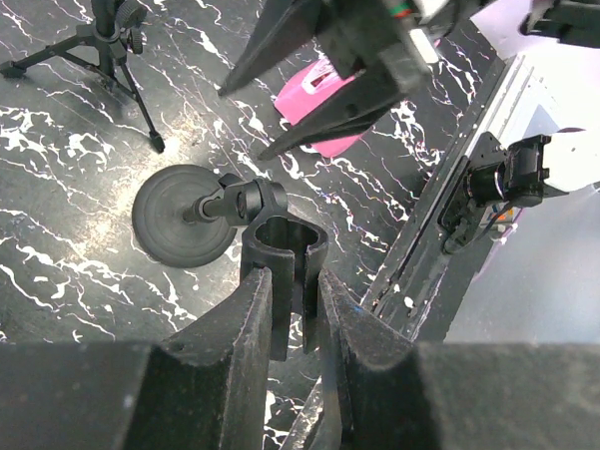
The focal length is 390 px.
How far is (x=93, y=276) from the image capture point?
0.397 m

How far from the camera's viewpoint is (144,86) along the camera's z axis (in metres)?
0.435

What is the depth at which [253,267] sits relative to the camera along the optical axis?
0.452ft

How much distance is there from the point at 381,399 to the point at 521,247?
0.743 m

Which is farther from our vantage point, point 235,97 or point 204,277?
point 235,97

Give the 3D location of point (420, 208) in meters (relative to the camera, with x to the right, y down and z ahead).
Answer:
(0.182, -0.026, 0.591)

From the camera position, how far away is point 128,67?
0.430 meters

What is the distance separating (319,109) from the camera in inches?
9.03

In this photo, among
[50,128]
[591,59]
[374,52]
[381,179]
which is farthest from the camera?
[591,59]

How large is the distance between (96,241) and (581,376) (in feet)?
1.434

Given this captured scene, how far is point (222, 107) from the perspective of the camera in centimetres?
47.2

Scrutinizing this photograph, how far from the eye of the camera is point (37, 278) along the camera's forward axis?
14.81 inches

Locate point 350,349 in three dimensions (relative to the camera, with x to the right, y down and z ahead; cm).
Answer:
(0.9, 2.3, 7.2)

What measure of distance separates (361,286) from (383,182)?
0.154 meters

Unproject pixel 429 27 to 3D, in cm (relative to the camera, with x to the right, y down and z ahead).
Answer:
(6.6, -10.0, 19.8)

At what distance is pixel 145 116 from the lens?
40.0 centimetres

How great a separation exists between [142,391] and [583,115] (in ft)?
3.124

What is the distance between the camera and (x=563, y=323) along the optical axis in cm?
71.3

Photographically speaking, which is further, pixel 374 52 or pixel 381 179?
pixel 381 179

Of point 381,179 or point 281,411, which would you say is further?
point 381,179

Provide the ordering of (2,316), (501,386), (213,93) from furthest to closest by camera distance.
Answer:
(213,93) → (2,316) → (501,386)

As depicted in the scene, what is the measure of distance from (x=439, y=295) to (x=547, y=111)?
1.470 feet

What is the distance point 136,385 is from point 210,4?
1.759 feet
